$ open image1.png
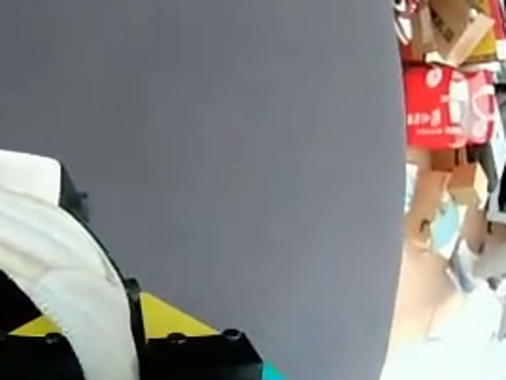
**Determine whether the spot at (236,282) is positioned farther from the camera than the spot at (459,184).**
no

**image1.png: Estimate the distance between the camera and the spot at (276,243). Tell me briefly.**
Roughly 45.3 cm from the viewpoint.

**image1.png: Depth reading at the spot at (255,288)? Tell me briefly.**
Around 44.9 cm.

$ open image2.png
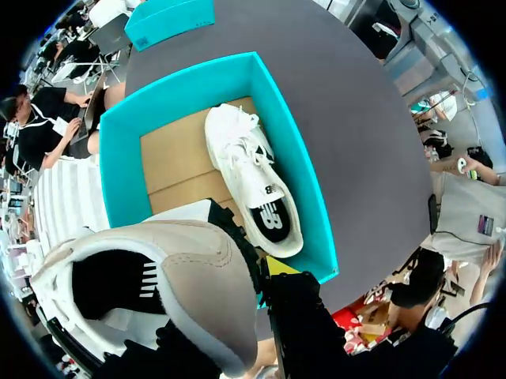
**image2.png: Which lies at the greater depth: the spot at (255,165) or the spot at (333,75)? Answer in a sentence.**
That's the spot at (333,75).

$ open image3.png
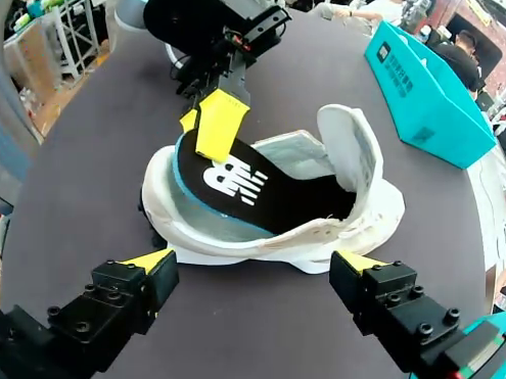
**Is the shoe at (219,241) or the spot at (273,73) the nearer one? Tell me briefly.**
the shoe at (219,241)

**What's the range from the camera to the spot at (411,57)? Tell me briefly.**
29.8 cm from the camera.

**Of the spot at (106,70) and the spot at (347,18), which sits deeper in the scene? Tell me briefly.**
Looks like the spot at (347,18).

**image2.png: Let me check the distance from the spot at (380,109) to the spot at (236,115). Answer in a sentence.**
The distance is about 47.6 cm.

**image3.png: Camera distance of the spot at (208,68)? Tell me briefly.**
Roughly 16.0 cm from the viewpoint.

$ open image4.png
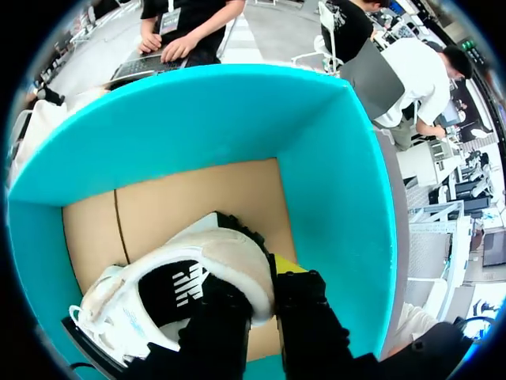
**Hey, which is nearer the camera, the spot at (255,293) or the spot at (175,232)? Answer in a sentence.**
The spot at (255,293) is closer to the camera.

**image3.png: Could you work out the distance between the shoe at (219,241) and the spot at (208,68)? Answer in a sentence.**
That's roughly 14.0 cm.

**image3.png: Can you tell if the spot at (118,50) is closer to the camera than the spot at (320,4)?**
yes

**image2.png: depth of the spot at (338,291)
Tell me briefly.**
Around 33.5 cm.

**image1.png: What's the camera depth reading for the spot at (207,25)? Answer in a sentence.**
The depth is 38.4 cm.

